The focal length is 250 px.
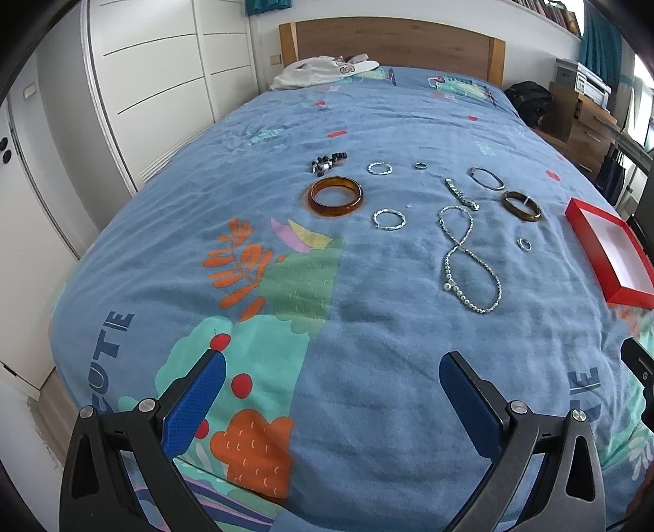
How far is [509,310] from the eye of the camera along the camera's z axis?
0.207 m

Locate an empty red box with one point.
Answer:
(613,256)

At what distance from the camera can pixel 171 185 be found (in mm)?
435

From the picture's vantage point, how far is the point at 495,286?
0.226m

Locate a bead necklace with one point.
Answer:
(470, 262)

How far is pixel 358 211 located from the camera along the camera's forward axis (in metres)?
0.311

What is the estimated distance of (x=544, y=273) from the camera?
0.736ft

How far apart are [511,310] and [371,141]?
40.4 cm

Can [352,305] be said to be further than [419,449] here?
Yes

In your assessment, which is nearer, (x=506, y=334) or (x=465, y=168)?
(x=506, y=334)

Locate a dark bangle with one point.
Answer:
[522,206]

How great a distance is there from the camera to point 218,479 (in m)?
0.146

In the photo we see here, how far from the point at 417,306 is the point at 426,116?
65.7cm

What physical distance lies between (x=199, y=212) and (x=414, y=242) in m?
0.316

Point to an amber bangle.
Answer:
(336, 195)

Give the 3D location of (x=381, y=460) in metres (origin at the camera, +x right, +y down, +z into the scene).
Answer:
(0.036, 0.132, 0.147)

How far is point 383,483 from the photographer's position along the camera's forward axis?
0.449ft

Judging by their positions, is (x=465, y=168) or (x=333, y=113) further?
(x=333, y=113)

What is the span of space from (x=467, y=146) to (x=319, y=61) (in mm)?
1161

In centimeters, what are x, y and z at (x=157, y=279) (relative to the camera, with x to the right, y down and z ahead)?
(-22.7, 0.1, 27.1)

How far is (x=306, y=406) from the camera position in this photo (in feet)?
0.572
